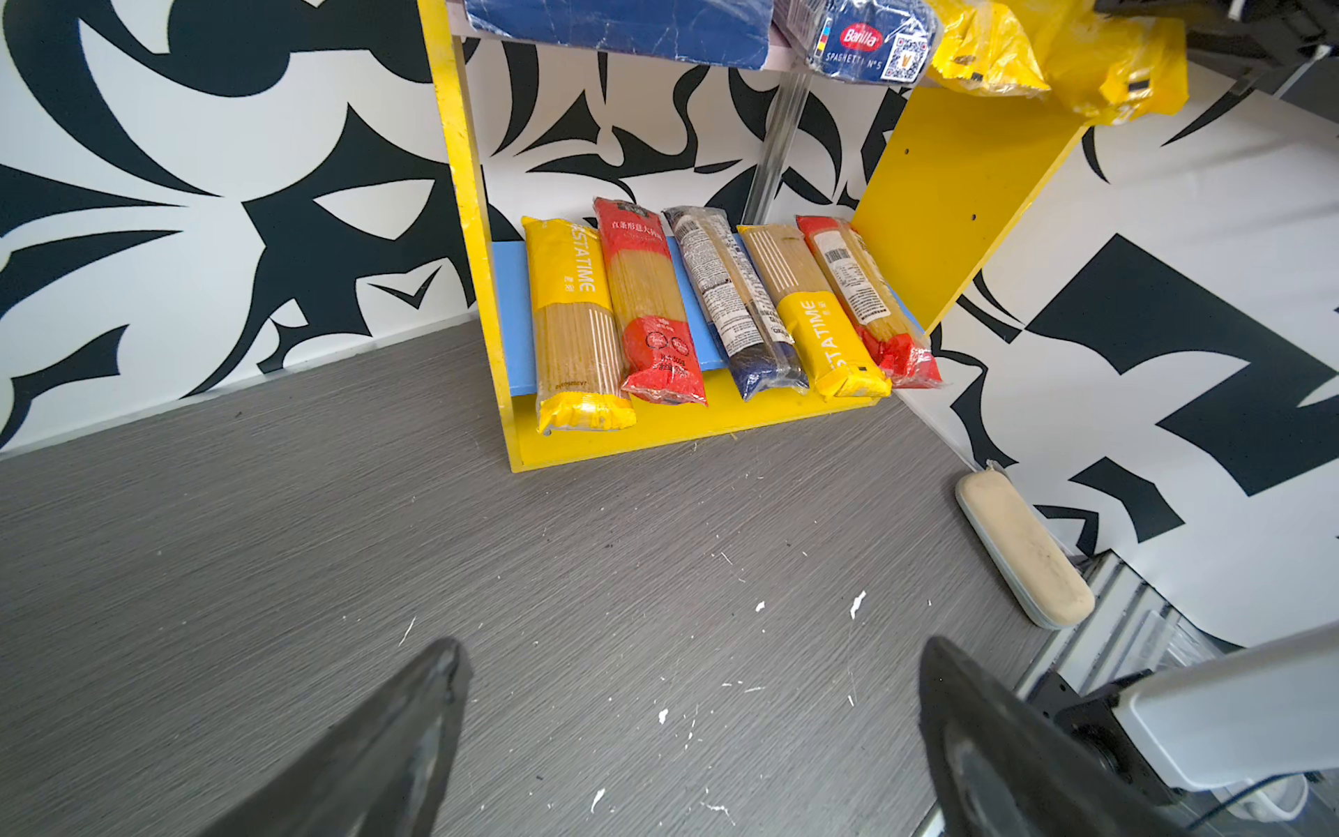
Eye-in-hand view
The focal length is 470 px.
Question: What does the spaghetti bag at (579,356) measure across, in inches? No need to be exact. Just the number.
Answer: 3

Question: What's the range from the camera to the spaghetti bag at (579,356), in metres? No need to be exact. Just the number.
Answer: 0.41

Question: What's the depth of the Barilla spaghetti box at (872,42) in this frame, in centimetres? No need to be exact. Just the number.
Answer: 25

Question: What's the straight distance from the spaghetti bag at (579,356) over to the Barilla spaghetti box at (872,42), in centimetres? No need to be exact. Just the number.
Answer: 29

